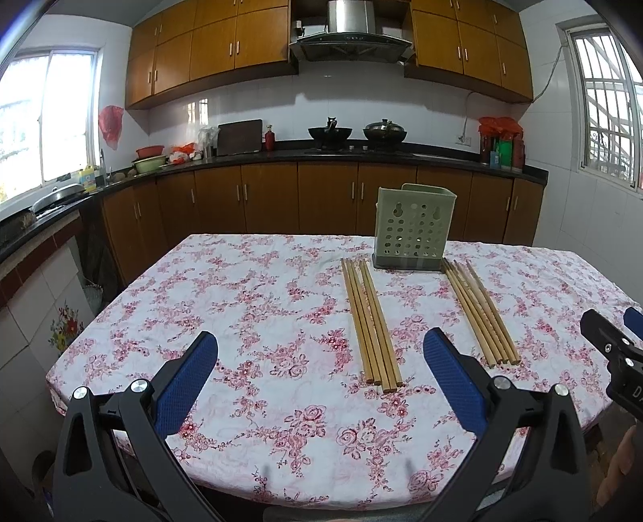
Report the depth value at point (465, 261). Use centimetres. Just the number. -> 45.8
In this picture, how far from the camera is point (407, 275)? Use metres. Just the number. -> 0.415
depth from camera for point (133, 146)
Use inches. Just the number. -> 67.9
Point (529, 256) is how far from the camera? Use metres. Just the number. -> 0.486
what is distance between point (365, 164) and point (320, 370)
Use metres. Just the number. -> 1.425
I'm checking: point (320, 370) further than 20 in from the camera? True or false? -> False
